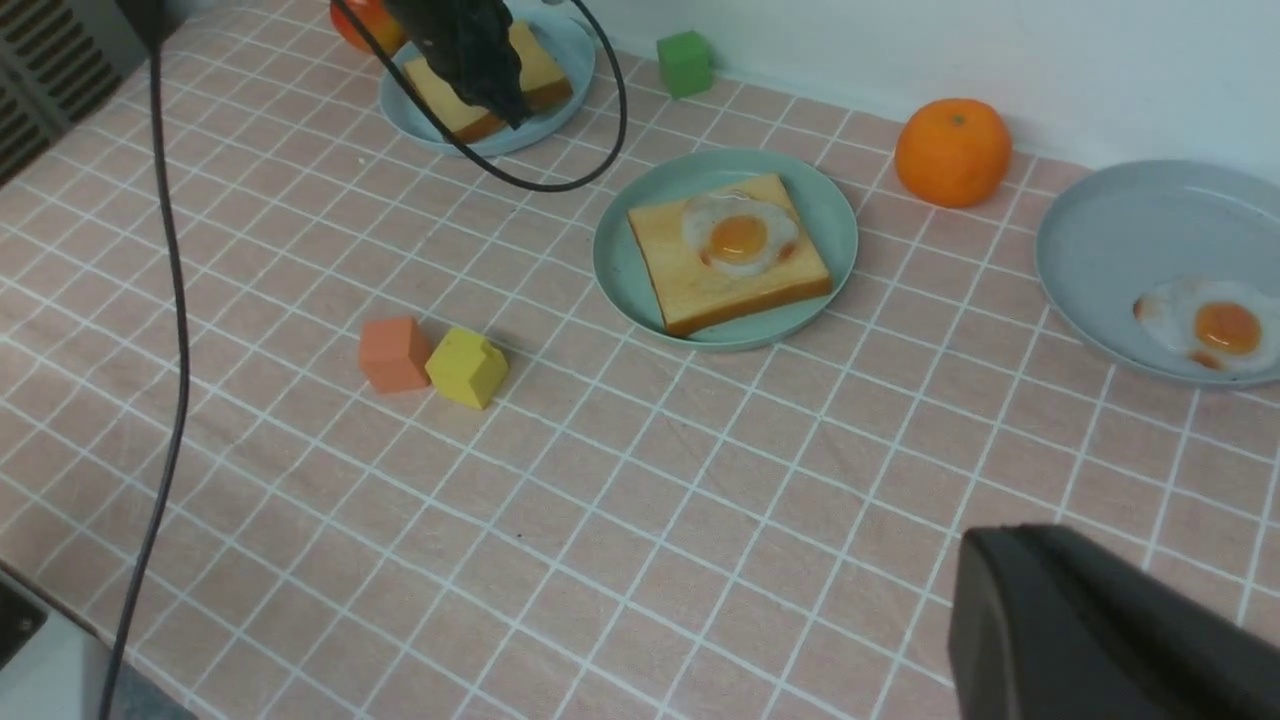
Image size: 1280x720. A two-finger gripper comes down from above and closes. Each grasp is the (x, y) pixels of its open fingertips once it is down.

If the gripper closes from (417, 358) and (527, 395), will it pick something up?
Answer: No

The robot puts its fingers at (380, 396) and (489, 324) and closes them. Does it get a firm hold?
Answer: No

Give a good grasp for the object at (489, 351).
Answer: [[416, 416], [522, 338]]

